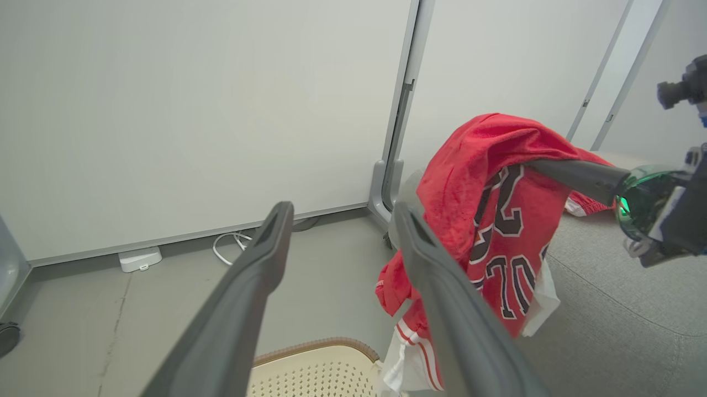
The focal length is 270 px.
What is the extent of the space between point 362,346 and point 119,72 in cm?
67.3

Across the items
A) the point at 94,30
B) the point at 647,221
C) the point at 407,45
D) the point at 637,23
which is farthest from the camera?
the point at 637,23

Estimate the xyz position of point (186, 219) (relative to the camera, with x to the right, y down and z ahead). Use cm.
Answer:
(-43.9, 7.6, 70.2)

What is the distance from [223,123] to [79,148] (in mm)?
285

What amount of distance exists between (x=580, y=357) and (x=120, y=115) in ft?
2.892

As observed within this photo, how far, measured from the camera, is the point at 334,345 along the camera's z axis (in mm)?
425

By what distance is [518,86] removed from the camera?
3.393 ft

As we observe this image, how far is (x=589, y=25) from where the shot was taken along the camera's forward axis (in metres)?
1.039

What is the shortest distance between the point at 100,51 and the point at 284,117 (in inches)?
14.65

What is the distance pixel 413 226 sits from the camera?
0.086 meters

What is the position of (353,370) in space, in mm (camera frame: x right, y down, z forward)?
(0, 294, 432)

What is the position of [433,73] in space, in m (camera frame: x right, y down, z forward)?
(0.251, -0.370, 0.832)

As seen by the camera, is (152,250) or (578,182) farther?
(152,250)

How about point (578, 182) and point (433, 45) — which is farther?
point (433, 45)

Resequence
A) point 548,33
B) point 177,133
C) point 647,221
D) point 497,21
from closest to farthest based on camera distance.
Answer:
point 647,221 < point 177,133 < point 497,21 < point 548,33

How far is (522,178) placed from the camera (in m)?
0.202

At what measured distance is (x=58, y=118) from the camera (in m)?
0.487

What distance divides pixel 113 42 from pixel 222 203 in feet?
1.352

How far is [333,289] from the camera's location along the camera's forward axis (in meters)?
0.712

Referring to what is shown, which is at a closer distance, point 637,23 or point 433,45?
point 433,45

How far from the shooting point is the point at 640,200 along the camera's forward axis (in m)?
0.136

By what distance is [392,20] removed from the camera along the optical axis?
2.292 feet

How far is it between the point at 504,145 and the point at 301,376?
1.484 feet
